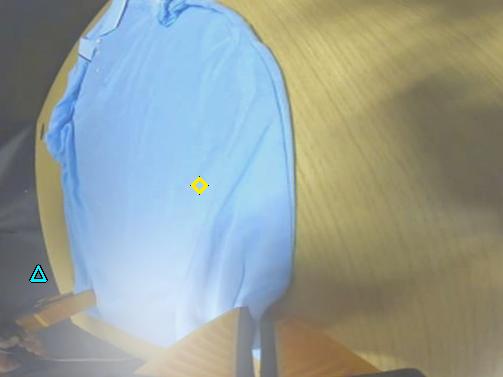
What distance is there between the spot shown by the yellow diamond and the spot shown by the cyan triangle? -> 1.212 m
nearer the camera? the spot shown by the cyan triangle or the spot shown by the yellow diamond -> the spot shown by the yellow diamond
